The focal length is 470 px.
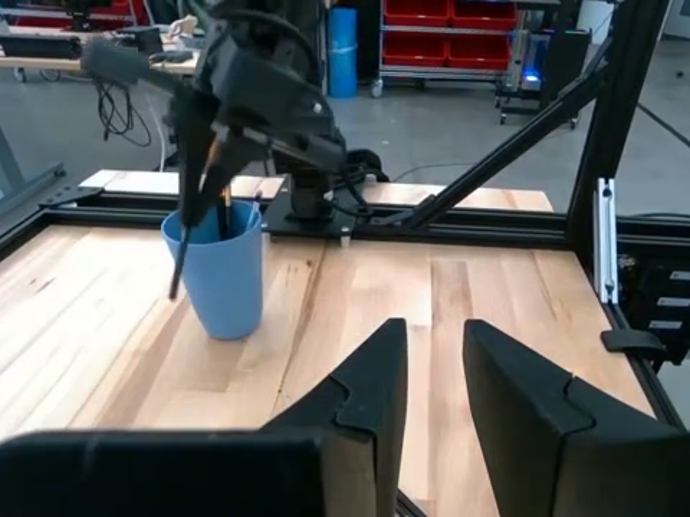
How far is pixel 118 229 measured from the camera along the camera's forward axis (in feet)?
2.206

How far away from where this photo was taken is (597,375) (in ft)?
1.373

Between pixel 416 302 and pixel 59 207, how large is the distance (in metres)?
0.518

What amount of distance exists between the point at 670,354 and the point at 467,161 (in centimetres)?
246.1

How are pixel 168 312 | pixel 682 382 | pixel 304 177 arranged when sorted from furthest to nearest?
1. pixel 682 382
2. pixel 304 177
3. pixel 168 312

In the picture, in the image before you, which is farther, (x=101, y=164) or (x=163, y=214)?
(x=101, y=164)

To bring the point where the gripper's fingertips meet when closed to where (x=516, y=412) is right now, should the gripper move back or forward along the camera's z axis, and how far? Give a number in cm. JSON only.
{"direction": "back", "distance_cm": 3.9}

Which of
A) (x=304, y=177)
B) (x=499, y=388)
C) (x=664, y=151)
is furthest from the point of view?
(x=664, y=151)

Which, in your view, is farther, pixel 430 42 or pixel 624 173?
pixel 430 42

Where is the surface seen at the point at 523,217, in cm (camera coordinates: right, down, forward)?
(25.3, -5.8, 63.5)

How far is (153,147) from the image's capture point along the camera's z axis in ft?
10.182

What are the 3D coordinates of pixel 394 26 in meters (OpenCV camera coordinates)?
(0.437, -2.011, 4.007)

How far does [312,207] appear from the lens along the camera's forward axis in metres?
0.622

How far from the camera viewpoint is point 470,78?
4031 mm

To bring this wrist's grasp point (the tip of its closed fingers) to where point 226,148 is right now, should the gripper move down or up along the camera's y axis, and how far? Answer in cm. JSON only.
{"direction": "up", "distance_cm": 9.7}

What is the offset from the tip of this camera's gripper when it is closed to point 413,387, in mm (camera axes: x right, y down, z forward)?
(41, 97, 310)

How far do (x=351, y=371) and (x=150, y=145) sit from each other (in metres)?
3.357

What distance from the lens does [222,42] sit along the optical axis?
319 mm

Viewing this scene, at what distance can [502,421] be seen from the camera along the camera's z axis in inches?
3.00

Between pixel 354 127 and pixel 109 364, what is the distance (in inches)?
129.53

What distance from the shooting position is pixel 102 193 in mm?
724

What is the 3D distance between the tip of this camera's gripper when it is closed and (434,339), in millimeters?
371

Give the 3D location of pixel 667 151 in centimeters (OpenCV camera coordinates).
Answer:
(229.5, -76.5, 306.9)

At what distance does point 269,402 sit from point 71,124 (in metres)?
3.744

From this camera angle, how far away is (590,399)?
63 mm

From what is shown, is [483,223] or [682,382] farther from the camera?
[682,382]

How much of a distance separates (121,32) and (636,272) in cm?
212.7
